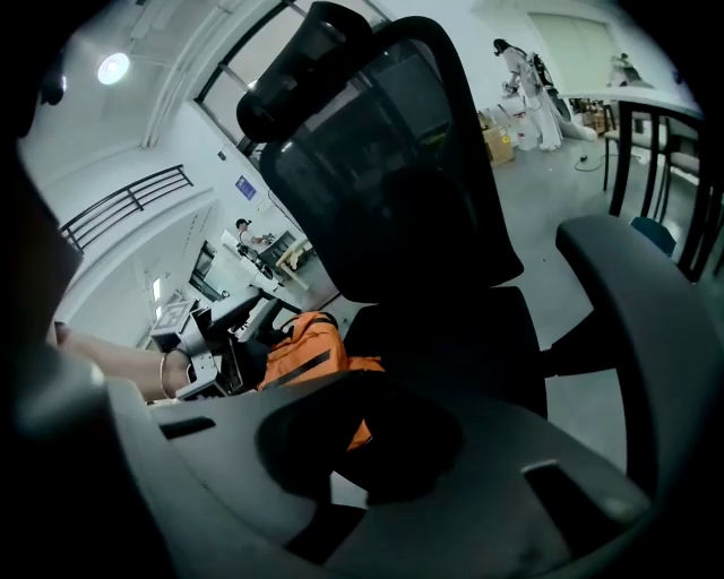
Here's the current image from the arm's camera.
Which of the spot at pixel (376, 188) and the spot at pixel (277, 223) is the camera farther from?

The spot at pixel (277, 223).

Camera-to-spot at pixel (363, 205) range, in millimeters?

Around 340mm.

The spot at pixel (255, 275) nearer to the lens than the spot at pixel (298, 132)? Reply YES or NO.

NO.

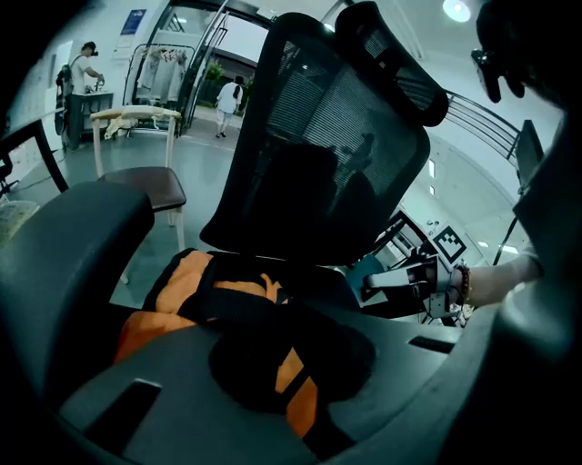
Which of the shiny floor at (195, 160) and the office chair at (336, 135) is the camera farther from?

The shiny floor.

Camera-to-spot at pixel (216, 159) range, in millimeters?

Around 1852mm.

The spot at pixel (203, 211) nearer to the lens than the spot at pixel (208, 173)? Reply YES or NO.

YES.

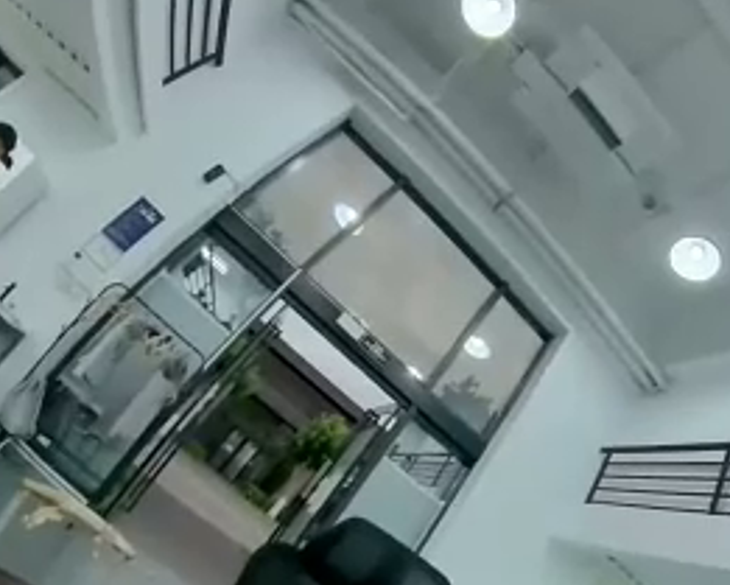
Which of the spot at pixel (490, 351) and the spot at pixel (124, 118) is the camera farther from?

The spot at pixel (490, 351).

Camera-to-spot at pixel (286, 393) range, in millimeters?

Around 4511mm.

